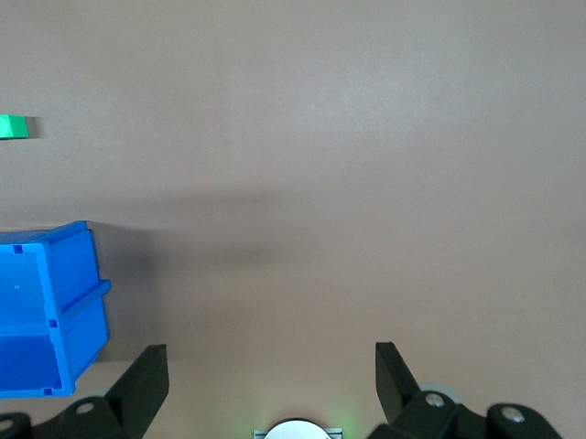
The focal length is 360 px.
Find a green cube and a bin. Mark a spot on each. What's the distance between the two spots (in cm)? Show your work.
Green cube: pixel (13, 126), depth ≈ 56.8 cm
Bin: pixel (82, 273), depth ≈ 60.5 cm
Gap in the image plane ≈ 26.0 cm
Depth gap = 60.5 − 56.8 = 3.7 cm
Straight-line distance = √(gap in the image plane² + depth gap²) = √(26.0² + 3.7²) = 26.3 cm
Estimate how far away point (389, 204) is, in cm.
61.6
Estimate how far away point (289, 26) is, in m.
0.555
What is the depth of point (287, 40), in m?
0.560
